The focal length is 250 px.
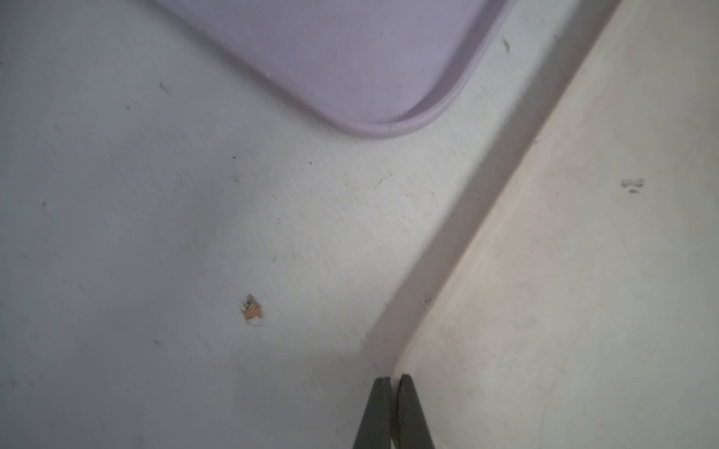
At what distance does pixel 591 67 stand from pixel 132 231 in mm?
193

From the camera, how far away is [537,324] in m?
0.10

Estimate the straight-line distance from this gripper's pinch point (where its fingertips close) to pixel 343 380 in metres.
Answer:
0.01

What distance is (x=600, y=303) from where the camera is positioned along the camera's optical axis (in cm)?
9.9

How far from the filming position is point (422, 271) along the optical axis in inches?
3.90

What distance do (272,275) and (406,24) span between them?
4.17 inches

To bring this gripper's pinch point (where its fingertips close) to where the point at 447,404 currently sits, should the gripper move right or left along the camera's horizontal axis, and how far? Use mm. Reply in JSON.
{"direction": "right", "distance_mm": 32}

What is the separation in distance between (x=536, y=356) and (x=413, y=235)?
0.220 feet

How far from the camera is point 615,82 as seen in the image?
0.10m

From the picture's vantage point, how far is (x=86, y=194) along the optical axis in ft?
0.35

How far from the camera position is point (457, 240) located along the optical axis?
3.85 inches

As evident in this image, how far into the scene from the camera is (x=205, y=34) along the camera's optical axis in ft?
0.32

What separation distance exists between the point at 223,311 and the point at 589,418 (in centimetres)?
15.5

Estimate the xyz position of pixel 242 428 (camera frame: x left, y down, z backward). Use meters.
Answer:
(0.052, 0.079, -0.105)

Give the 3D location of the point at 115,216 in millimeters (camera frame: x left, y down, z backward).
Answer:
(107, -5, -106)

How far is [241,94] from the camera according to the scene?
101mm

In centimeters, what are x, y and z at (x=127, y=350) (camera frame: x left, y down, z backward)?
(10.2, 4.9, -10.7)

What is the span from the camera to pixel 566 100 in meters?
0.10

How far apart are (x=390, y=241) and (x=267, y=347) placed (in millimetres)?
65

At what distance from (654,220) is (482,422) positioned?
0.10m

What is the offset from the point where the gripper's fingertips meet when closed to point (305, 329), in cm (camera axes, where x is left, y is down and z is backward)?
(2.5, -1.2, -0.7)

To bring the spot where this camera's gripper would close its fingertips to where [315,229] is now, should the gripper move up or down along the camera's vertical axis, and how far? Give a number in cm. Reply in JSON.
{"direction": "up", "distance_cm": 5.0}
